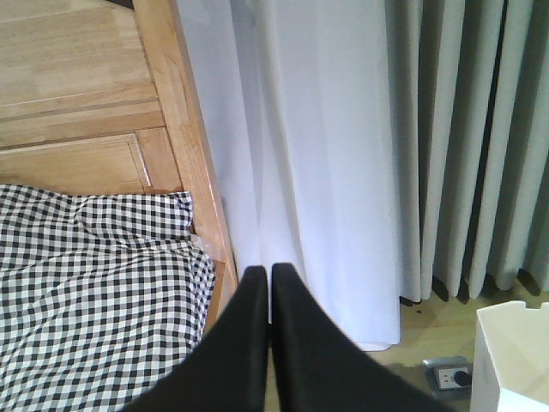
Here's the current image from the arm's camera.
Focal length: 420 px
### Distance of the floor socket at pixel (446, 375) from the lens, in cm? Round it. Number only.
110

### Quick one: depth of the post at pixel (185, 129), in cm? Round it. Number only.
84

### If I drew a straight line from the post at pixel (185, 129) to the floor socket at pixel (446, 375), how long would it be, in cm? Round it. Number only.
90

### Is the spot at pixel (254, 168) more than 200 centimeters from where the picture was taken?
Nope.

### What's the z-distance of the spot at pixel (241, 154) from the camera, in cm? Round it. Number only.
100

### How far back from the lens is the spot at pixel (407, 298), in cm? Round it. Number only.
130

